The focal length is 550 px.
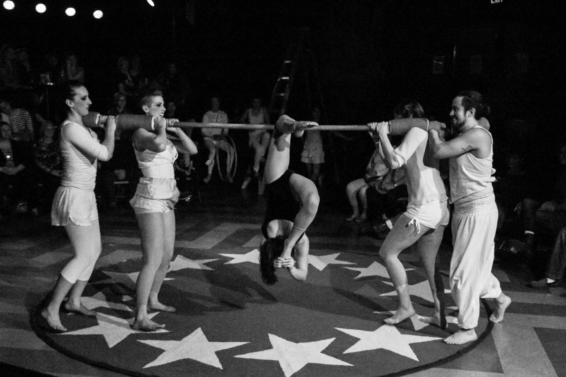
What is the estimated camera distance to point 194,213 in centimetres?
768

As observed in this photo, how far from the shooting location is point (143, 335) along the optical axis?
3.45 meters

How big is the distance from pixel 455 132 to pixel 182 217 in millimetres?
4688

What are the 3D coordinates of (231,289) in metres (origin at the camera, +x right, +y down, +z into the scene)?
(-0.41, 0.81, 4.41)

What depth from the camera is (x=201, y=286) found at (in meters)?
4.47

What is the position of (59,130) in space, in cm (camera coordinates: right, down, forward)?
(-146, -38, 358)

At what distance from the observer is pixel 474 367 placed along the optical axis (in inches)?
121

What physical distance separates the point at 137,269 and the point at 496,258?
3.45 m

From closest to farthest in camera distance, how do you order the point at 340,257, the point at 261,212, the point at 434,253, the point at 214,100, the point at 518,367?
the point at 518,367
the point at 434,253
the point at 340,257
the point at 261,212
the point at 214,100

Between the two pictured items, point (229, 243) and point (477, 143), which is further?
point (229, 243)

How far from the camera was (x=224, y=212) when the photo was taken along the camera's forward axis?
306 inches

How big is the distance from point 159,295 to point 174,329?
720mm

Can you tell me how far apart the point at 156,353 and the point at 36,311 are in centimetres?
121

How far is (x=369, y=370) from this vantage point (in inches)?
118

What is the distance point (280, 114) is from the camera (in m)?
9.87

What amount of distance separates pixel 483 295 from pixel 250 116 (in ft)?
22.6

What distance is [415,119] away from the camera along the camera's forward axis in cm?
353

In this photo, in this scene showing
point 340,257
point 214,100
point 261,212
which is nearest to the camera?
point 340,257

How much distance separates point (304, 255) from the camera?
391 centimetres

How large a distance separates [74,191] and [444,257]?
144 inches

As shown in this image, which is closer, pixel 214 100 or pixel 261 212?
pixel 261 212

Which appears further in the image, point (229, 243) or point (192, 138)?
point (192, 138)

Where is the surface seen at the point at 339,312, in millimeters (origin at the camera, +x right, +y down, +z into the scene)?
(400, 879, 3896)
